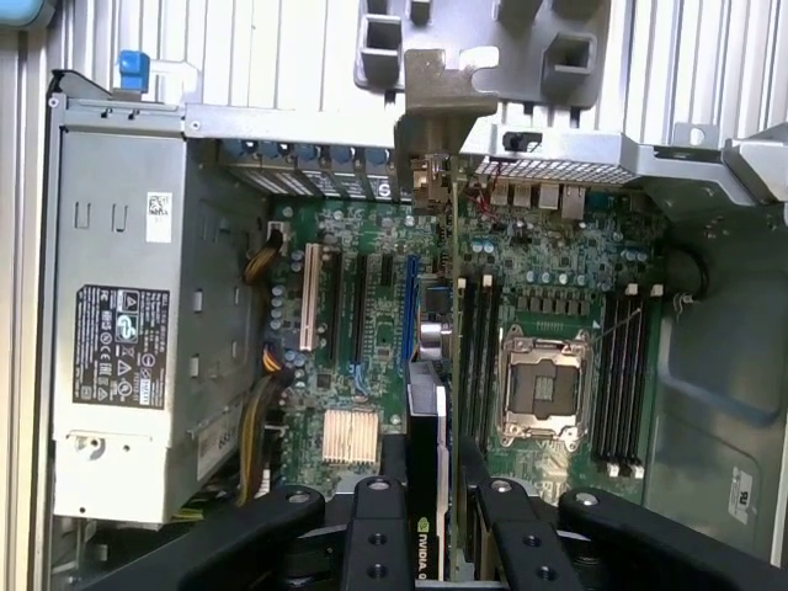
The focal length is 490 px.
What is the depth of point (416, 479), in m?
0.146
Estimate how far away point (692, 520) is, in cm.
34.0
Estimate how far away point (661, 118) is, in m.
0.404
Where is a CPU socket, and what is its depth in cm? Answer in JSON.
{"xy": [546, 384], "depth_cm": 39.9}
